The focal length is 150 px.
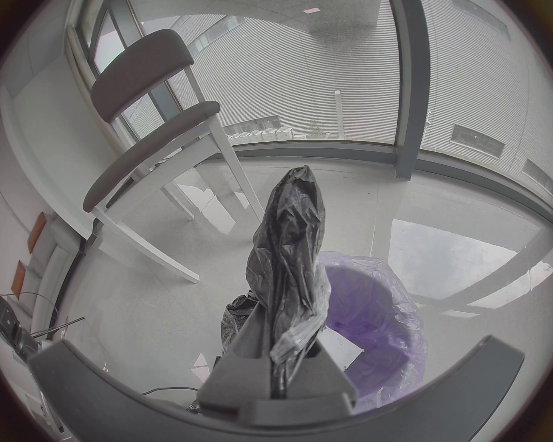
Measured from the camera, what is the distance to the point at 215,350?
353 mm

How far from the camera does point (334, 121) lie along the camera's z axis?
25.01 inches

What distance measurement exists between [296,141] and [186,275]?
2.749ft

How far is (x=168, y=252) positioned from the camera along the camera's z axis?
0.66 metres

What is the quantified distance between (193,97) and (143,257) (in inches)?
41.74

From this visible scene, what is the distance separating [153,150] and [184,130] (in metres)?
0.07

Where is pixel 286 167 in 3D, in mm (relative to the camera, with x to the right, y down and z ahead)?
(55, -280, 791)

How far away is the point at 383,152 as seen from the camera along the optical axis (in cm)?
56.8

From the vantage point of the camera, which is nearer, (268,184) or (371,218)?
(371,218)

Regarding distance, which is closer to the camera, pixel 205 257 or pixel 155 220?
pixel 205 257

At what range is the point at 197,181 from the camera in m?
1.00

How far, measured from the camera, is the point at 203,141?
0.25m

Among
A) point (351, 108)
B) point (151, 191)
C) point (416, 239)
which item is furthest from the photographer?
point (351, 108)

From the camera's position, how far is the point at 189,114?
0.668ft

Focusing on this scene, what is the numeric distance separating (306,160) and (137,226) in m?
1.28

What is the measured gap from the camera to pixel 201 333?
0.39 meters

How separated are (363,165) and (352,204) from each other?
25.3cm

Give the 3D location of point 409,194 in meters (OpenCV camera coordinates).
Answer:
(0.504, -0.098, 0.475)

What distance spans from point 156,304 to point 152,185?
54.4cm

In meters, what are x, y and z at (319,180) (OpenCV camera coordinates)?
(0.189, -0.177, 0.658)

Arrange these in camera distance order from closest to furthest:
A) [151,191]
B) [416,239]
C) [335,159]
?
[151,191] → [416,239] → [335,159]

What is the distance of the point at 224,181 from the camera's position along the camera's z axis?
0.87 metres

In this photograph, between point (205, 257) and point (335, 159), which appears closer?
point (205, 257)
